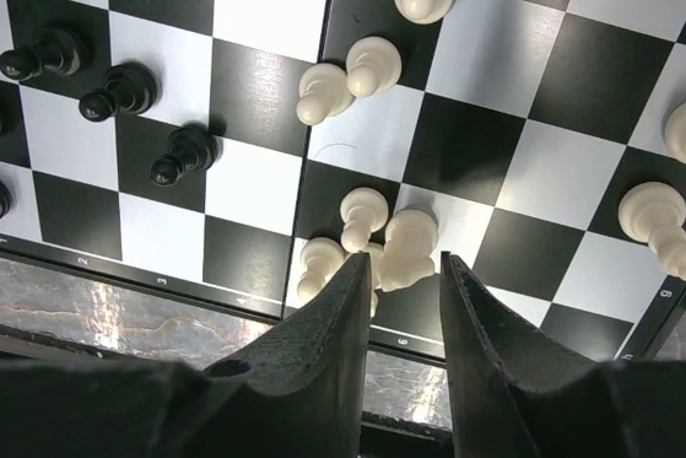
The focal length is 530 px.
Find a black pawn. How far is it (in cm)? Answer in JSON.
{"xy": [190, 155], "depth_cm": 16.4}
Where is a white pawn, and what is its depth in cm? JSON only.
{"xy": [653, 209], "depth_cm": 15.8}
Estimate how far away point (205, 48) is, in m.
0.16
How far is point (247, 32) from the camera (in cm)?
15.4
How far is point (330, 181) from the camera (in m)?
0.17
